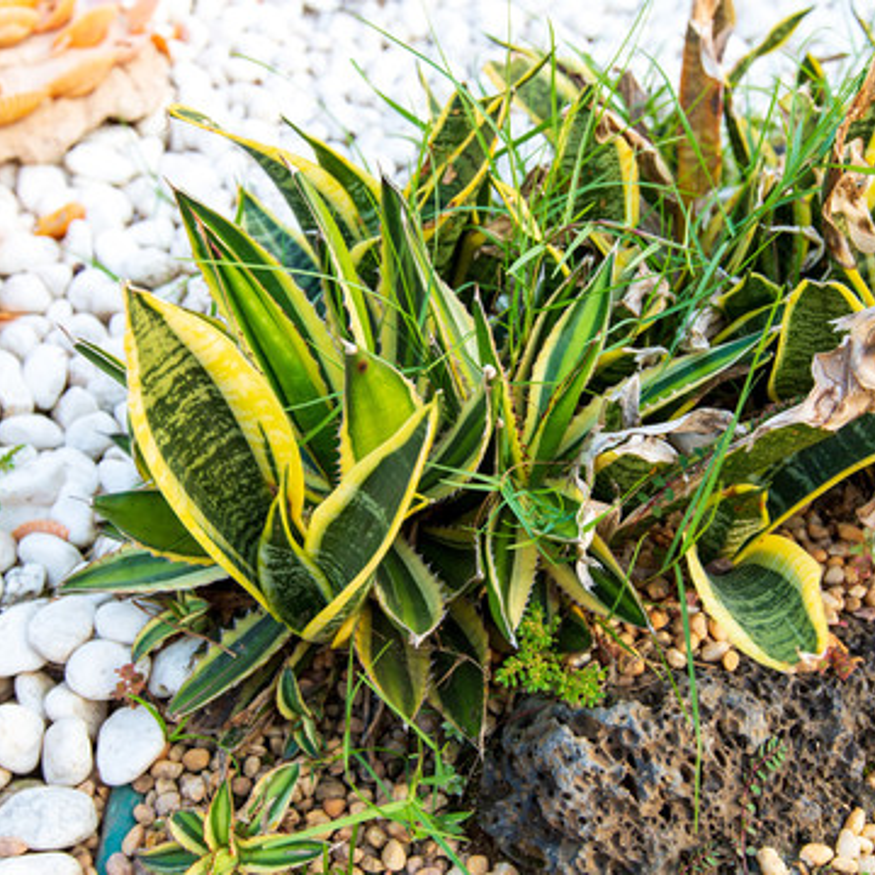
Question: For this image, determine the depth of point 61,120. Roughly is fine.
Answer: Approx. 0.88 meters

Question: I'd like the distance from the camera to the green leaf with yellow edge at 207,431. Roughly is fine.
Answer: Approx. 0.55 meters

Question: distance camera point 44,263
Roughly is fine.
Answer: Approx. 0.83 meters

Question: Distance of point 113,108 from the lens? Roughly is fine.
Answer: Approx. 0.90 meters

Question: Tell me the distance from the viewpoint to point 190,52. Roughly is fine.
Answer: Approx. 0.97 meters

